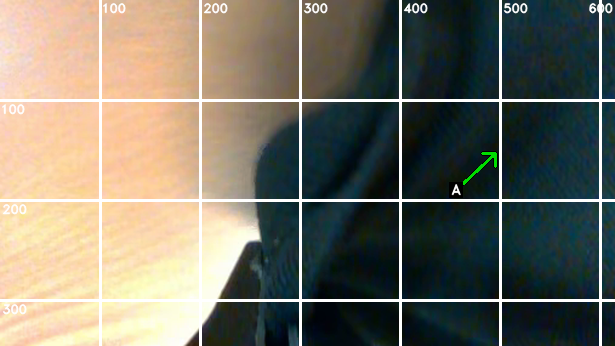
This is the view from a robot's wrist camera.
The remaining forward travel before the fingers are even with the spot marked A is 3 cm.
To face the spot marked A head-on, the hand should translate 7 cm right and 1 cm up.
